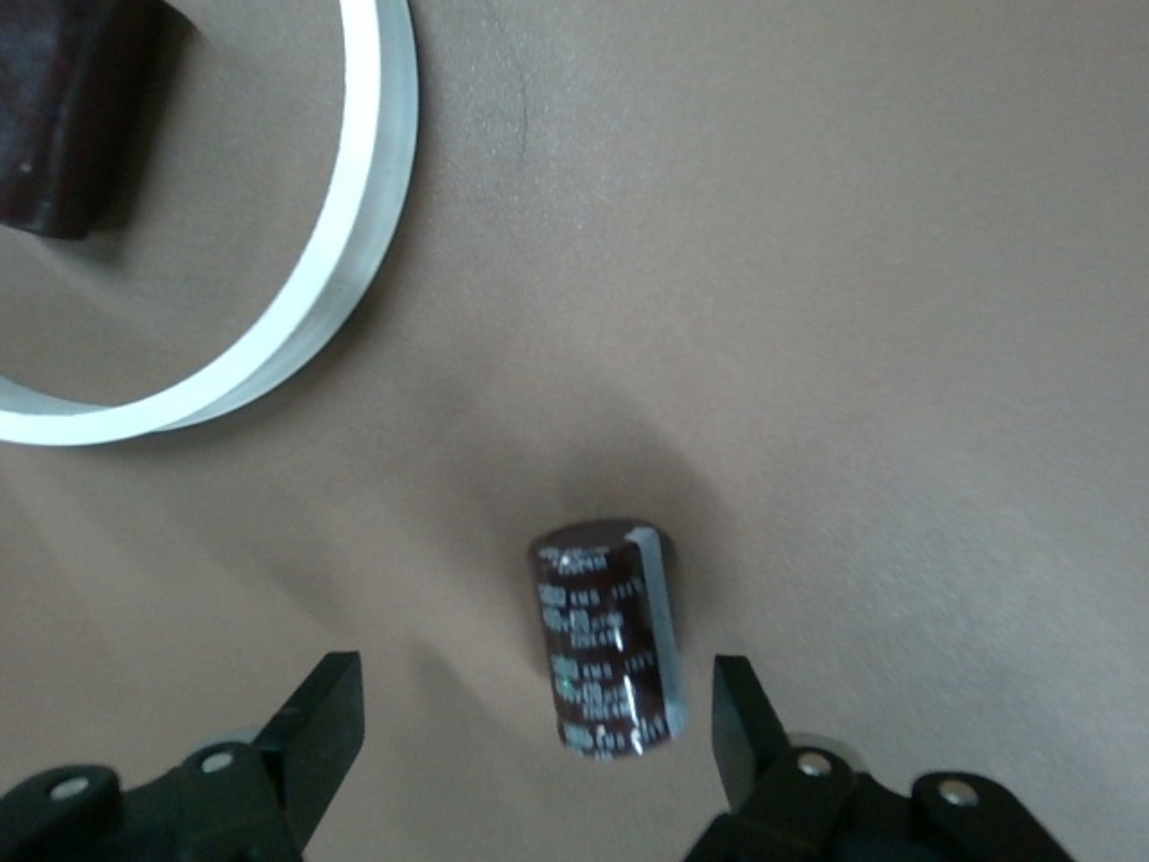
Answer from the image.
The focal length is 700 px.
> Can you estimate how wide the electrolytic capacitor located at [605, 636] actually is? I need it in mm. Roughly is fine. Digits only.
28
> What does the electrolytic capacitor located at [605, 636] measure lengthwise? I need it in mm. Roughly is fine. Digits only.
52
